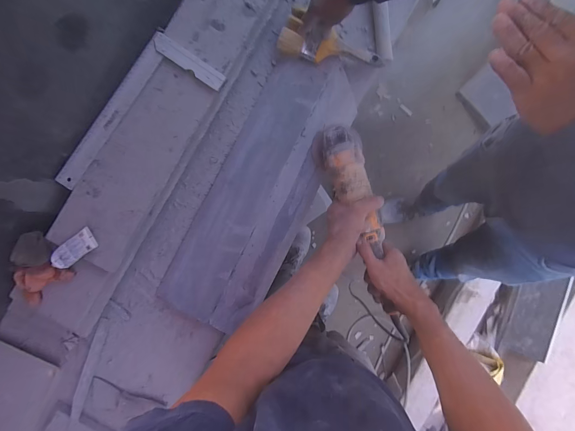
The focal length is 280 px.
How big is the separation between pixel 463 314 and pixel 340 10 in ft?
4.020

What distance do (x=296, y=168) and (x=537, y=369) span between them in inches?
56.21

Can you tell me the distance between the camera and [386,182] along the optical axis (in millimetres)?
1436

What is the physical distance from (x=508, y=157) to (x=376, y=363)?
3.873 feet

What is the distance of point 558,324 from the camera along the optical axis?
1184 mm

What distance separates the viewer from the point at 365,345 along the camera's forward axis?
53.63 inches

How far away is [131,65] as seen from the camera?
1.818ft

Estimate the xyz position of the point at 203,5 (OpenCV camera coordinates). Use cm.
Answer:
(-17.3, -43.3, 57.5)

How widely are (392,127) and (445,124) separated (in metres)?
0.299

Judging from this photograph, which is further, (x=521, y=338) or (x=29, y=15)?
(x=521, y=338)

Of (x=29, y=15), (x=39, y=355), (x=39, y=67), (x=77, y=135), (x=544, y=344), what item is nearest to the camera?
(x=29, y=15)

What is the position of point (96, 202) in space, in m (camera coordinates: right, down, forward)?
(-0.377, -0.025, 0.552)

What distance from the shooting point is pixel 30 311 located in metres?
0.584

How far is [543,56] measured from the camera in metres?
0.294

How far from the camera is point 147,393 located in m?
0.637

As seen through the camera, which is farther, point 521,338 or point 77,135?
point 521,338

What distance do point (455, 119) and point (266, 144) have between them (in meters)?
1.277

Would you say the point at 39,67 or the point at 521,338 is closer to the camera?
the point at 39,67

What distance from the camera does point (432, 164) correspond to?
4.646 feet

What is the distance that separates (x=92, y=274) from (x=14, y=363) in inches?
12.31

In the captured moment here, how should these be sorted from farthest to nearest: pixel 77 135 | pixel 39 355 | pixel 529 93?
pixel 39 355, pixel 77 135, pixel 529 93

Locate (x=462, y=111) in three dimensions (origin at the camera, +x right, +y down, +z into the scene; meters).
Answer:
(0.895, -0.533, 1.426)

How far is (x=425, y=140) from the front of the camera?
141.5 centimetres
